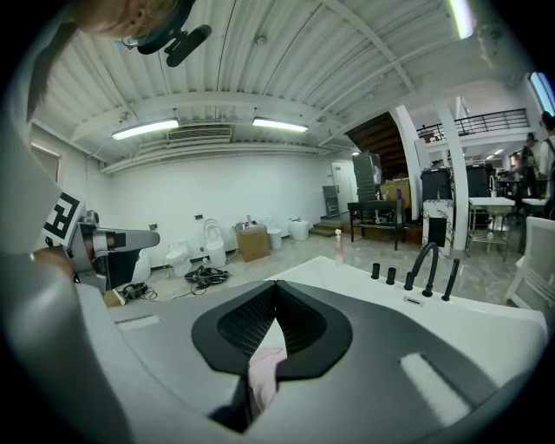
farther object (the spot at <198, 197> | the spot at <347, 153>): the spot at <347, 153>
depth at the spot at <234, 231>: 10 ft
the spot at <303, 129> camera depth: 8 ft
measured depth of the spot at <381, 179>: 9 ft
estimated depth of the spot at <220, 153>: 9 ft
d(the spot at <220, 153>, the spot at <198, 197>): 4 ft
